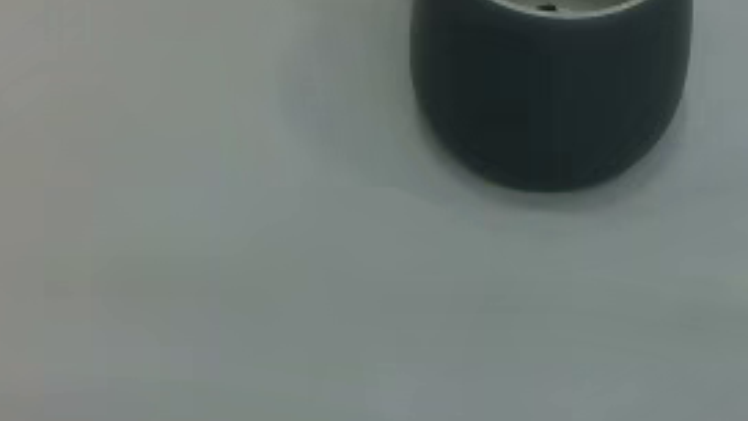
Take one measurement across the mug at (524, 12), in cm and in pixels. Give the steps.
Real span ≈ 8.7 cm
Endpoints: (413, 12), (691, 12)
Span in the image = 691 - 413 = 278 px
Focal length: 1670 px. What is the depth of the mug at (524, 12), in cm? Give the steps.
Depth = focal length × real span / span in the image = 1670 × 8.7 / 278 = 52.3 cm
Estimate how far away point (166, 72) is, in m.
0.566
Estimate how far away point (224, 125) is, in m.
0.558
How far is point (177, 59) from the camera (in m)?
0.569
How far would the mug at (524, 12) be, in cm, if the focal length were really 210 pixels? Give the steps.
Depth = focal length × real span / span in the image = 210 × 8.7 / 278 = 6.6 cm
